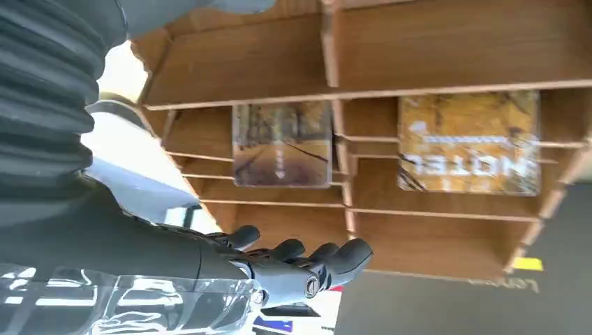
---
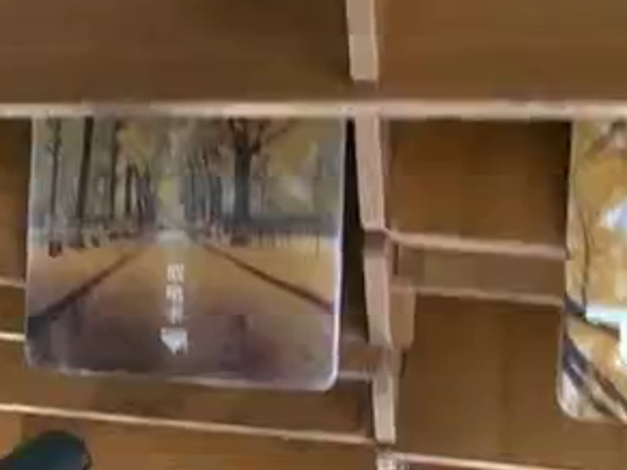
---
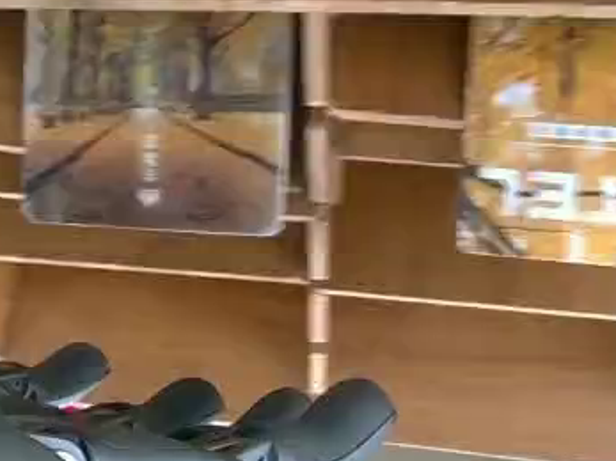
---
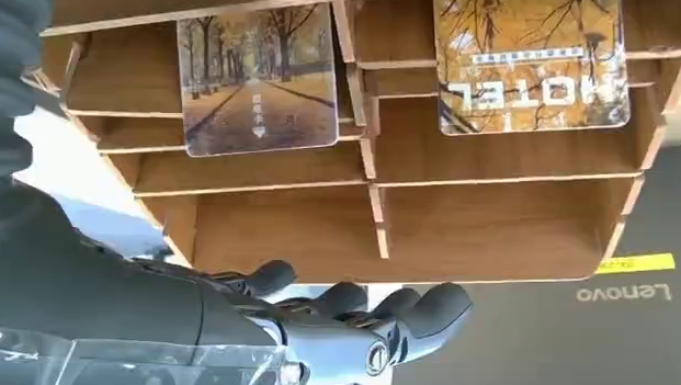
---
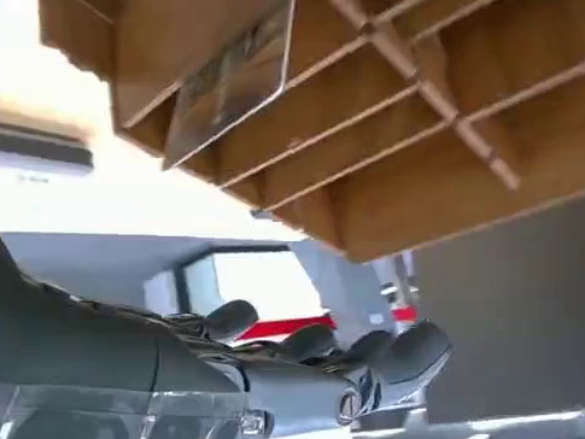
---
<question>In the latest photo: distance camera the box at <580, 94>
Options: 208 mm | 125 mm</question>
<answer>208 mm</answer>
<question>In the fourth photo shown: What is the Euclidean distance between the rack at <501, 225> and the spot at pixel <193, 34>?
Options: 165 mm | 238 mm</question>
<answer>165 mm</answer>
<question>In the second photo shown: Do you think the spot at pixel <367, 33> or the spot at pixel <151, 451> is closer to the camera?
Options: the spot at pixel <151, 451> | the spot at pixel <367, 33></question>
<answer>the spot at pixel <367, 33></answer>
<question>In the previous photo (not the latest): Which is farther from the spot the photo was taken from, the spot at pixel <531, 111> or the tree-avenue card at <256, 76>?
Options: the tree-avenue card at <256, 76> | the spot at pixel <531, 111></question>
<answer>the tree-avenue card at <256, 76></answer>
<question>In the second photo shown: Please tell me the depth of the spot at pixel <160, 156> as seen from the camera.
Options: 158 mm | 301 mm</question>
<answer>158 mm</answer>
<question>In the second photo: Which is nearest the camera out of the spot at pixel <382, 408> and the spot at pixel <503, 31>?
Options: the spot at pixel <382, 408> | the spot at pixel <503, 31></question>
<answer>the spot at pixel <503, 31></answer>
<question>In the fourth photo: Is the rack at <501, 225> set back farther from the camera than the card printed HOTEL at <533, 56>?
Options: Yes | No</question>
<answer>Yes</answer>
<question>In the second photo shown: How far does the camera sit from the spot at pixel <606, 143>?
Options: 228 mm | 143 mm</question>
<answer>143 mm</answer>
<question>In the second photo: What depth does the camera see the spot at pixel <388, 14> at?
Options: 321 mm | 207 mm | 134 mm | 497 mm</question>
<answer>134 mm</answer>
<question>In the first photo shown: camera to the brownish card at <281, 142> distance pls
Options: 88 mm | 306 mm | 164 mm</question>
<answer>164 mm</answer>
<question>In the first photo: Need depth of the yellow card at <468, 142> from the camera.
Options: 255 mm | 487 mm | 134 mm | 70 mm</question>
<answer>134 mm</answer>
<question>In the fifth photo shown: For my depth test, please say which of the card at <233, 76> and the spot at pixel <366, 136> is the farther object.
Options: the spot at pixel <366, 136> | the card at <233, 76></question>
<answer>the spot at pixel <366, 136></answer>
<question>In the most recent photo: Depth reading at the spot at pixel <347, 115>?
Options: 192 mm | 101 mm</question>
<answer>192 mm</answer>
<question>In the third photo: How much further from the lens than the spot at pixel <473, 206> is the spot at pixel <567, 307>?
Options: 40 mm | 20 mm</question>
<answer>40 mm</answer>
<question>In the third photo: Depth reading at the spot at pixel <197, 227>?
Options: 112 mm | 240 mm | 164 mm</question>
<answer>164 mm</answer>
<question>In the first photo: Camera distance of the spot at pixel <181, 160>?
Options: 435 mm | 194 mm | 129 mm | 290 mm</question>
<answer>194 mm</answer>
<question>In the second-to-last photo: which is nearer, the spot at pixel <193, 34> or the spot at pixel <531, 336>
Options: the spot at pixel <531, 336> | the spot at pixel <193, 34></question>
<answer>the spot at pixel <193, 34></answer>
